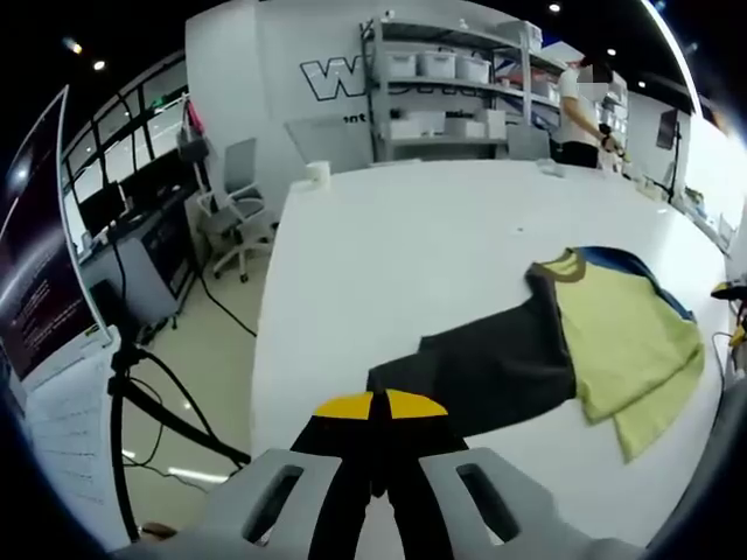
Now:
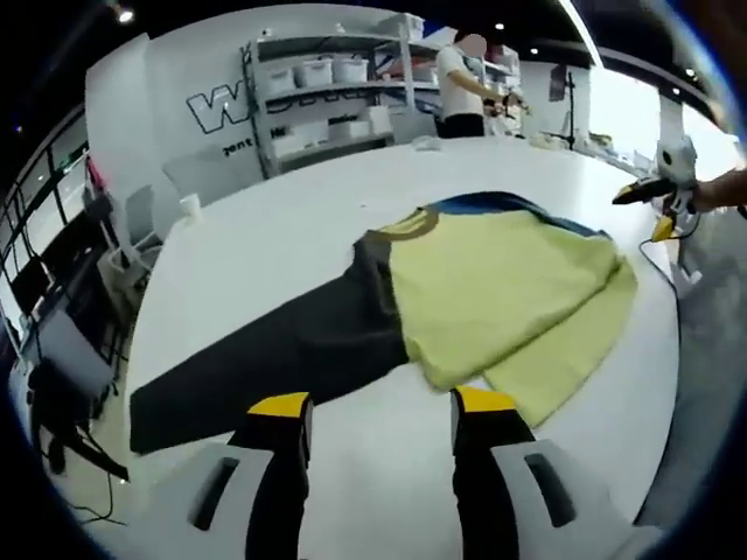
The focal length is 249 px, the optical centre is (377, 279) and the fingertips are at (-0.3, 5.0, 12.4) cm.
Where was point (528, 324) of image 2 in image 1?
[641, 385]
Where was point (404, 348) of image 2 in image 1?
[575, 387]
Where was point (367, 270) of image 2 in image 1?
[547, 308]
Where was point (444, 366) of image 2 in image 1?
[599, 407]
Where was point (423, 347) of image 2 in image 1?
[590, 389]
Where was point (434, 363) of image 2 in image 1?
[594, 403]
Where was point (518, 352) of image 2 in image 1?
[633, 405]
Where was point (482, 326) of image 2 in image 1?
[619, 379]
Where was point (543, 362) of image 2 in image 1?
[643, 415]
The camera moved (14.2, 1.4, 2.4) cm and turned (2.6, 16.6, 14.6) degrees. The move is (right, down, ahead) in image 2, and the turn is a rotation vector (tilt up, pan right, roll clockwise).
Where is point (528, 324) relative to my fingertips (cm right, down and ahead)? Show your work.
Same point in image 1: (641, 385)
Lens distortion: too large to triangulate
Depth: about 19.4 cm
Right of the camera: about 13.7 cm
Down from the camera: about 4.1 cm
Offset = (right, down, depth) - fingertips = (13.7, 4.1, 19.4) - (-0.3, 5.0, 12.4) = (14.0, -0.9, 7.0) cm
Would the fingertips close on that exact spot? no
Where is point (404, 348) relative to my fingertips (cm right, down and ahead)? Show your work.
Same point in image 1: (575, 387)
Lens distortion: too large to triangulate
Depth: about 19.9 cm
Right of the camera: about 2.2 cm
Down from the camera: about 5.7 cm
Offset = (right, down, depth) - fingertips = (2.2, 5.7, 19.9) - (-0.3, 5.0, 12.4) = (2.5, 0.7, 7.5) cm
Would the fingertips close on that exact spot? no
